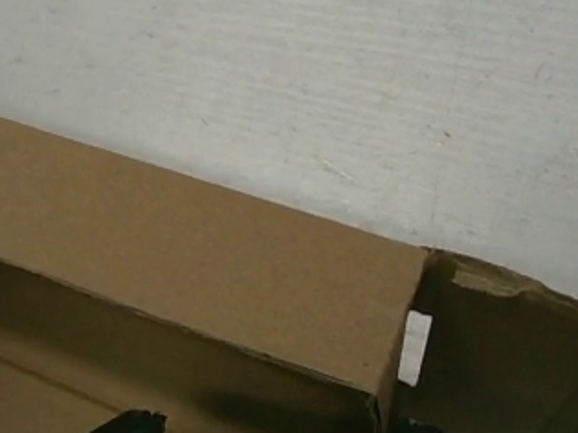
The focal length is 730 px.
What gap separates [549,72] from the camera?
7.30 inches

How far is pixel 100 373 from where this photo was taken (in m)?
0.180

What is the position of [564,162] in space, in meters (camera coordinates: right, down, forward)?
(0.068, -0.013, 0.177)

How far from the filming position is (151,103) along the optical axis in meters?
0.202

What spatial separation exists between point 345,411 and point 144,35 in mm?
120

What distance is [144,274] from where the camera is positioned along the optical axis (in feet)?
0.326

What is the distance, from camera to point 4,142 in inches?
4.62

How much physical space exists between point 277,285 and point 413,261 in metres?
0.018

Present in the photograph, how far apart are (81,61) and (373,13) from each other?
0.285 ft

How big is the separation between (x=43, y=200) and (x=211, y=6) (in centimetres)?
11.7

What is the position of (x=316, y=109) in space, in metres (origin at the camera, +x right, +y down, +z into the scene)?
(0.007, -0.029, 0.193)

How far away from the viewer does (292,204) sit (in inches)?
7.32

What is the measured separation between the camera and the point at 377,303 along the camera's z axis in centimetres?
9.4

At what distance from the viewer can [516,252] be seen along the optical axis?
0.567 feet

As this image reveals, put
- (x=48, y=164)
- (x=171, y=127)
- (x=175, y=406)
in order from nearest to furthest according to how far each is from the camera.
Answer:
1. (x=48, y=164)
2. (x=175, y=406)
3. (x=171, y=127)

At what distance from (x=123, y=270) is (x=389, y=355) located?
3.8 cm

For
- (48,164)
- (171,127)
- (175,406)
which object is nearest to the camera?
(48,164)

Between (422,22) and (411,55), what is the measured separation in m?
0.011

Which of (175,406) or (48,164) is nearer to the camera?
(48,164)

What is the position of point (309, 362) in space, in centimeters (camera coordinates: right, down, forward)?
(0.2, 1.8, 9.1)

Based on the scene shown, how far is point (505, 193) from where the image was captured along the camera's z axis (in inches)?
6.99
